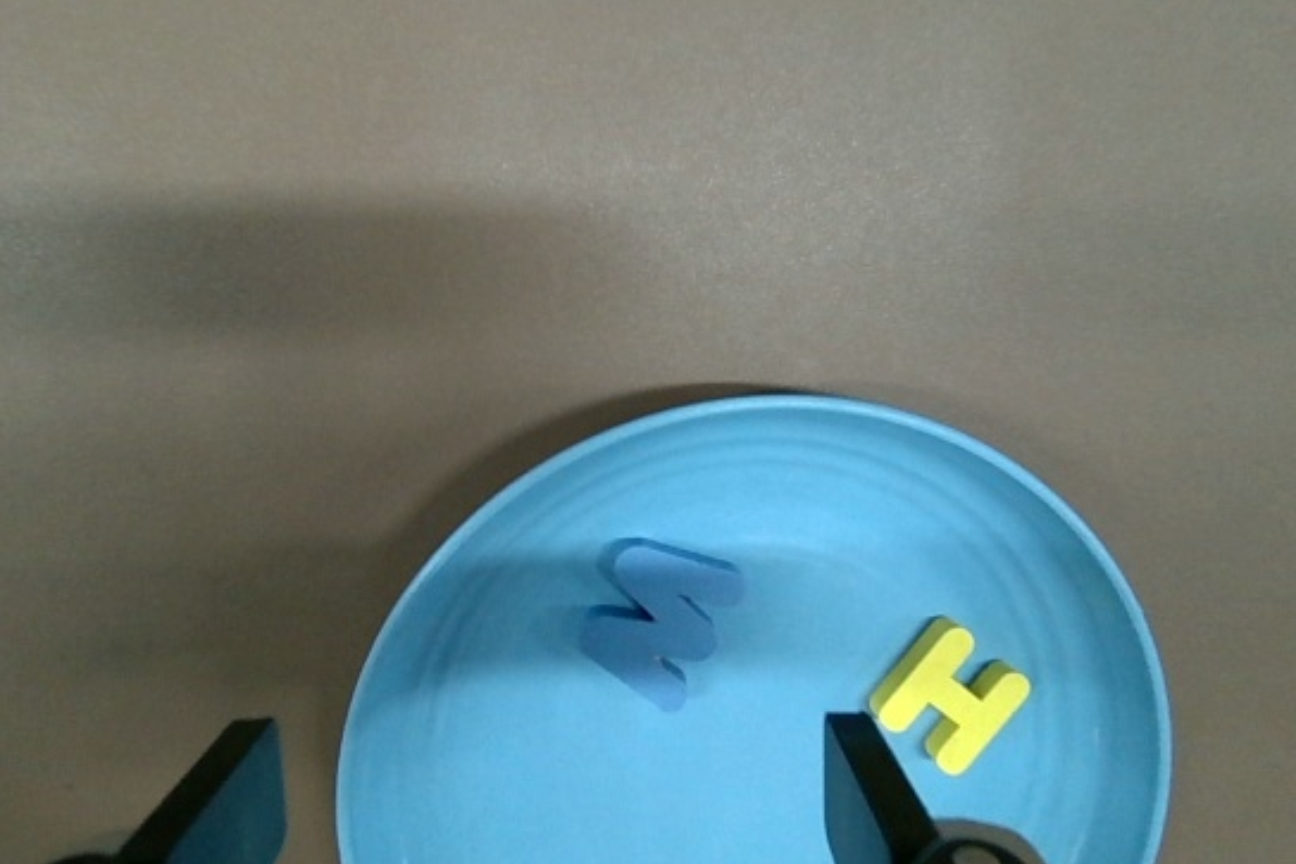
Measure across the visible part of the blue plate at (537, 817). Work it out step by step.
True size ≈ 18.5 cm
Edge pixels: (360, 677), (1163, 677)
Apparent size = 1163 − 360 = 803 px
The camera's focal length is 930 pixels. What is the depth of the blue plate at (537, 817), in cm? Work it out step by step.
Depth = focal length × true size ÷ apparent size = 930 × 18.5 ÷ 803 = 21.4 cm
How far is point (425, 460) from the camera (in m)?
0.22
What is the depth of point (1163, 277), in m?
0.23
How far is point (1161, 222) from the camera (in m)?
0.23
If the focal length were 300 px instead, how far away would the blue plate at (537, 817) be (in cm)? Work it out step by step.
Depth = focal length × true size ÷ apparent size = 300 × 18.5 ÷ 803 = 6.9 cm
